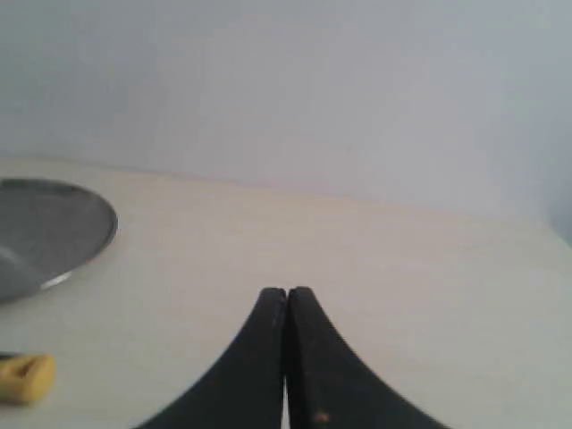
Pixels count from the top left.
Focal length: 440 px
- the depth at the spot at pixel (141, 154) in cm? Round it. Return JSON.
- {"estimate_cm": 69}
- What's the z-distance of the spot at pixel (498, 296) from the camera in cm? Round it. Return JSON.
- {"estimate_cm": 49}
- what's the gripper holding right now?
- it doesn't seem to be holding anything.
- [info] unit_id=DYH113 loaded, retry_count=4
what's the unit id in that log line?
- it's DYH113
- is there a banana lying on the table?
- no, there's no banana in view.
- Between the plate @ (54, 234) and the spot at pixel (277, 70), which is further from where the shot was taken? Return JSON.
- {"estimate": "spot at pixel (277, 70)"}
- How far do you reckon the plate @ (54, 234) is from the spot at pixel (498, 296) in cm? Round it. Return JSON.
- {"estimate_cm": 51}
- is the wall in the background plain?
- yes, the wall is plain with nothing on it.
